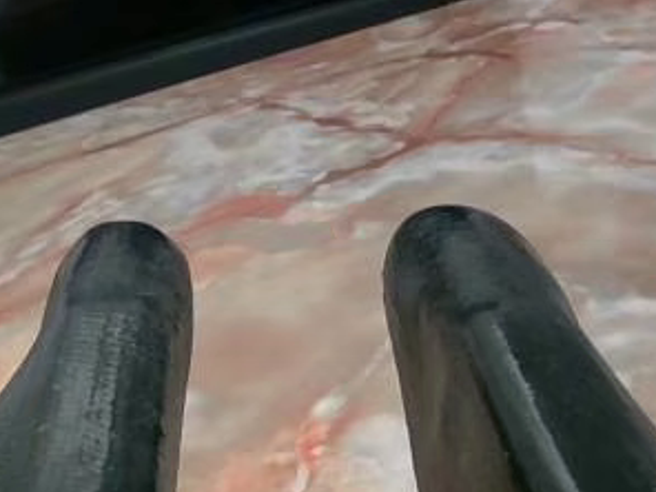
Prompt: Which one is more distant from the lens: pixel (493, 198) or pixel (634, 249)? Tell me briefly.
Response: Pixel (493, 198) is the more distant one.

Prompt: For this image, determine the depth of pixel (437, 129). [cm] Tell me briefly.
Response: It's roughly 58.5 cm from the lens.

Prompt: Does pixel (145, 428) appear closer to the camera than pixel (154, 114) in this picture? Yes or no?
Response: yes

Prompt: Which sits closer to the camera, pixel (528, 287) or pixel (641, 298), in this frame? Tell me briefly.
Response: The closer one is pixel (528, 287).

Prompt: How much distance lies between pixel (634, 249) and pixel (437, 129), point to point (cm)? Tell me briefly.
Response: Roughly 20.5 cm.

